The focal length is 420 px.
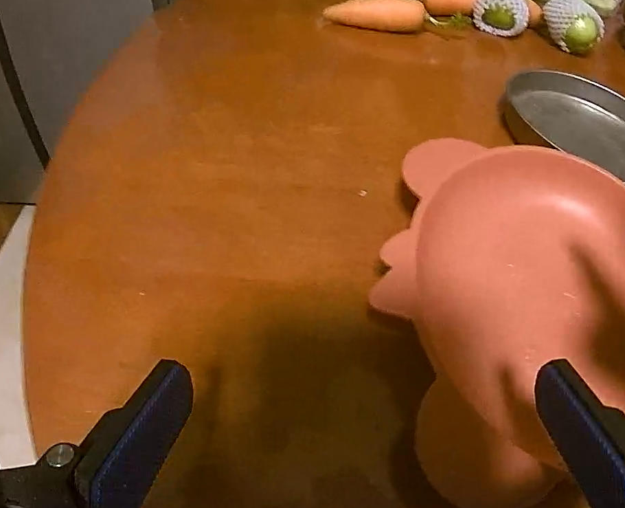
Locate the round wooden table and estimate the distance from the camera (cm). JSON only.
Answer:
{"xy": [233, 146], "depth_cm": 22.6}

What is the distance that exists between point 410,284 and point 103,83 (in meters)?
0.28

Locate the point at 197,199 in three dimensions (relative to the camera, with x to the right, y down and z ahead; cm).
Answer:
(-5.7, -2.6, 20.0)

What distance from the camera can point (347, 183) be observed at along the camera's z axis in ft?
0.68

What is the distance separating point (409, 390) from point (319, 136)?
0.15 m

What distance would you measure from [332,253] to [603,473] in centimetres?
13.6

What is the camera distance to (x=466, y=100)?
26.3cm

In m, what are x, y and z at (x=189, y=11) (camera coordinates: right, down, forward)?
(-0.135, -0.248, 0.374)

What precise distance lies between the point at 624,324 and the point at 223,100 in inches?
10.19

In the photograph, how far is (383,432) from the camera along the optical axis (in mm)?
132

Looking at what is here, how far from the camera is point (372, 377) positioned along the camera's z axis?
145mm

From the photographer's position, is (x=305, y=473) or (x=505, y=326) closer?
(x=305, y=473)

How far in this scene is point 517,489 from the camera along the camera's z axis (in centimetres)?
9.3

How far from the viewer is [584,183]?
0.17 m

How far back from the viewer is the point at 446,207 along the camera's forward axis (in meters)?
0.17

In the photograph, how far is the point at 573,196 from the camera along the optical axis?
0.572ft

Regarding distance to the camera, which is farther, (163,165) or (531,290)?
(163,165)

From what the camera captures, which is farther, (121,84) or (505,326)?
(121,84)
